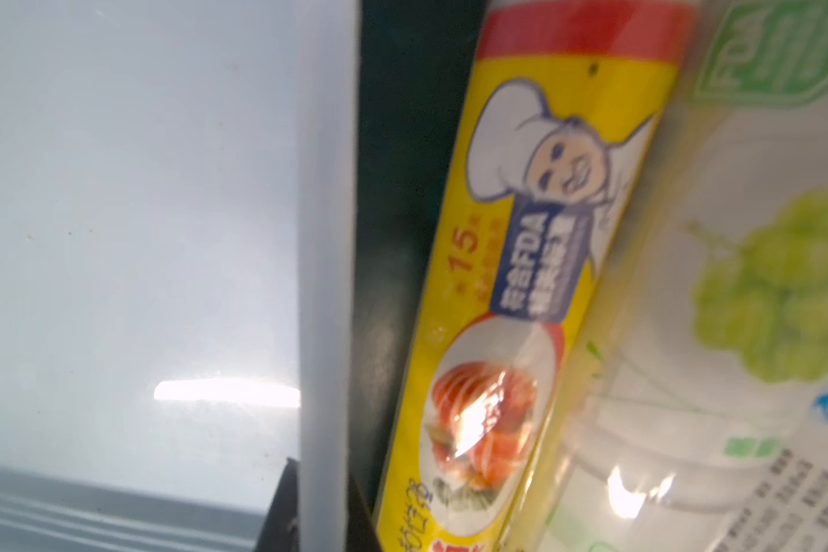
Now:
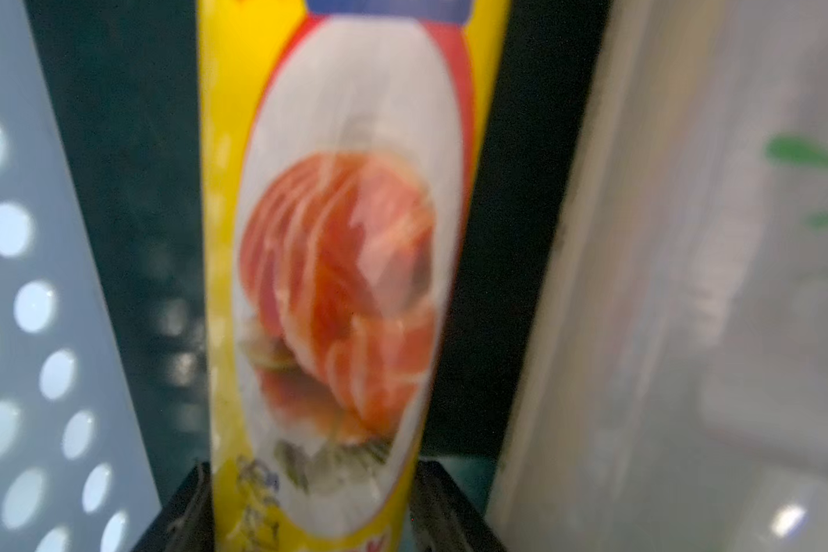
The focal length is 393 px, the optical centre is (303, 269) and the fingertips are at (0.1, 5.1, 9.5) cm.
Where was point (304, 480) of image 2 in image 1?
[446, 500]
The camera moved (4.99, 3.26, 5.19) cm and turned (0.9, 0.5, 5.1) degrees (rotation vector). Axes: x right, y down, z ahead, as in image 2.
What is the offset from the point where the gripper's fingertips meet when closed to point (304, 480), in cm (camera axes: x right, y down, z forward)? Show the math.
Same point in image 1: (446, 500)
Lens distortion: small
Corrected for the turn = (446, 500) rotated by (-0.9, -0.5, -5.1) degrees = (464, 494)
Disparity in x = 464 − 304 = 160 px
Pixels from centre = 464 − 303 = 161 px
Depth = (focal length × move right − pixels from centre × move ahead) ÷ disparity = (393 × 4.99 − 161 × 5.19) ÷ 160 = (1961.07 − 835.59) ÷ 160 = 1125.48 ÷ 160 = 7.0 cm
Right of the camera ≈ 0.0 cm
Down from the camera ≈ 3.5 cm
Offset = (right, down, depth) − fingertips = (0.0, 3.5, 7.0) − (0.1, 5.1, 9.5) = (-0.1, -1.6, -2.5) cm
Would closing now pinch that exact spot? no
